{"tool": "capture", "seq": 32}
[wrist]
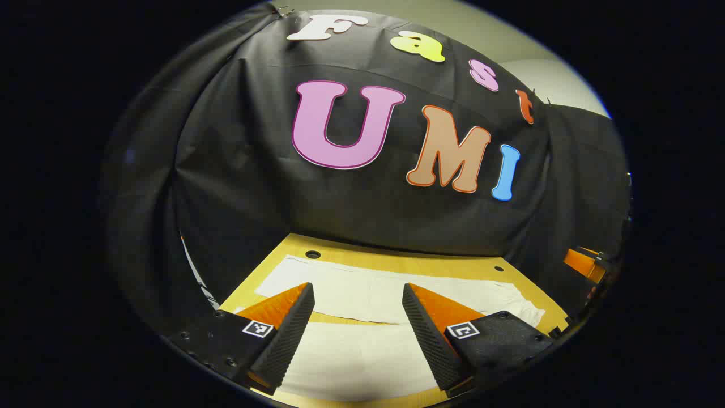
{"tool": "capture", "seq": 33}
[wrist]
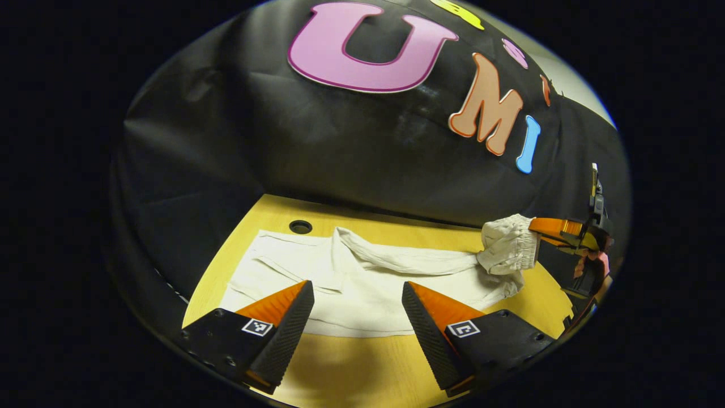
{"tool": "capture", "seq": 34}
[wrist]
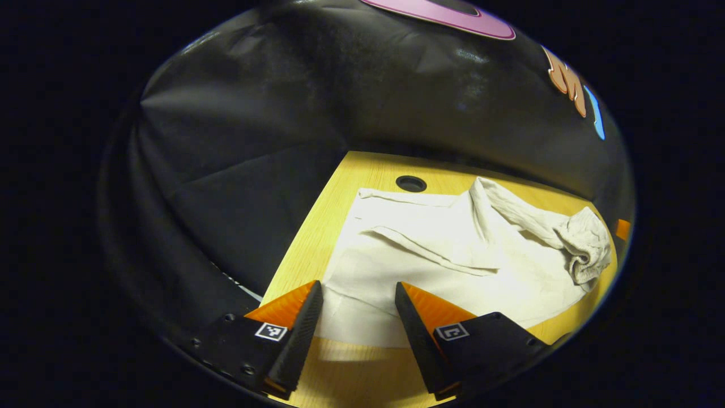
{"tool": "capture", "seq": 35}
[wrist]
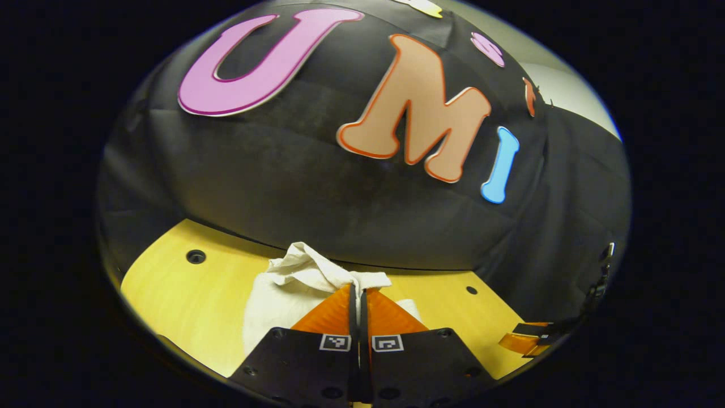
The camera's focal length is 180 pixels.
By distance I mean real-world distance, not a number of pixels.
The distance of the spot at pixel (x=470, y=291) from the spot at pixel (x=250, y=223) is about 706 millimetres.
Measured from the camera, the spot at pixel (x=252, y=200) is 290 millimetres away.
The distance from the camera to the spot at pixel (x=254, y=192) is 281 millimetres.
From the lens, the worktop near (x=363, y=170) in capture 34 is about 336 millimetres away.
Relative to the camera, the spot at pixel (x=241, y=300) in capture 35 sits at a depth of 242 millimetres.
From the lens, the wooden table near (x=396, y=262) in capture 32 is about 588 millimetres away.
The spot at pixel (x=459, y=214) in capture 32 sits 601 millimetres from the camera.
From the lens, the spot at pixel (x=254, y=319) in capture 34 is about 70 millimetres away.
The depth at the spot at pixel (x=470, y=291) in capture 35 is 498 millimetres.
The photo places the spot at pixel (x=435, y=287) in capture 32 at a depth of 464 millimetres.
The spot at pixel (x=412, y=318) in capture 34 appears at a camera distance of 94 millimetres.
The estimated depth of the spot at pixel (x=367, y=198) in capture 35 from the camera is 337 millimetres.
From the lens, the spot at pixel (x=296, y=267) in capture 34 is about 175 millimetres away.
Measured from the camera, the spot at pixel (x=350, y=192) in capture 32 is 563 millimetres away.
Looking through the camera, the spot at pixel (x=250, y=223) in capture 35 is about 318 millimetres away.
